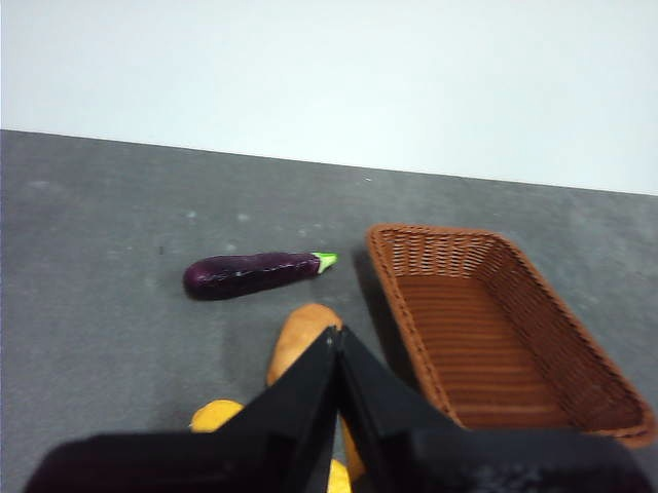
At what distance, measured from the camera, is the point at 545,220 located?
32.03 inches

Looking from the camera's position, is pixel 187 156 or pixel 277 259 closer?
pixel 277 259

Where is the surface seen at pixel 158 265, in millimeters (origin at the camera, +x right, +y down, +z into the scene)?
(-192, 19, 504)

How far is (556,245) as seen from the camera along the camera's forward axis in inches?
29.31

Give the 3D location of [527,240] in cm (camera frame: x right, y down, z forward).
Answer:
(30.1, -1.1, 73.8)

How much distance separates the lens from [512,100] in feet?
2.696

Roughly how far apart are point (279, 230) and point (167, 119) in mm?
277

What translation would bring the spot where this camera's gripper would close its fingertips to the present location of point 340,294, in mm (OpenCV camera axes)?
(5, 27, 400)

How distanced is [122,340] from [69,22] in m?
0.461

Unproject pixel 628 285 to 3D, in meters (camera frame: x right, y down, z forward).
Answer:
(0.429, 0.055, 0.689)

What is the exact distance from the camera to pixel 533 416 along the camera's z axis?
43.5 centimetres

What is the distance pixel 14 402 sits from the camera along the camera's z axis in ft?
1.132

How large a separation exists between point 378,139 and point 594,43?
387mm

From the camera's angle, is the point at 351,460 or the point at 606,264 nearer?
the point at 351,460

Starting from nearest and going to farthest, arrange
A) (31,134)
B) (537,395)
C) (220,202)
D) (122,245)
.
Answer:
(537,395) < (122,245) < (220,202) < (31,134)

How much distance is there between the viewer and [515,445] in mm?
55

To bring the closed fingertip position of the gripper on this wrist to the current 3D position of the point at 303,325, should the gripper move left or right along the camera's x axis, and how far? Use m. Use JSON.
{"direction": "left", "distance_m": 0.028}

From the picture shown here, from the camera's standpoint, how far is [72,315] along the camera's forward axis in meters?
0.424

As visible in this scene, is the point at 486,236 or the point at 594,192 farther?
the point at 594,192

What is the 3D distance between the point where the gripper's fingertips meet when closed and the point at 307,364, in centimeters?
2.8

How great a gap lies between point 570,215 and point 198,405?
73.9 cm

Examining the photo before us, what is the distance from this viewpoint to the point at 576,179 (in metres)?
0.967

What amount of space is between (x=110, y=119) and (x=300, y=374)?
725mm

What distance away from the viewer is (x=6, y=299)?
1.388 feet

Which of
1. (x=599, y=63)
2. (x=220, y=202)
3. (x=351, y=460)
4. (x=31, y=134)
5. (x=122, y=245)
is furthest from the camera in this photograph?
(x=599, y=63)

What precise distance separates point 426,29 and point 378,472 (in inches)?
29.53

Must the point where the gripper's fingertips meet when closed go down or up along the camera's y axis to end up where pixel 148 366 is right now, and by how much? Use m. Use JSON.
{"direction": "down", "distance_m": 0.074}
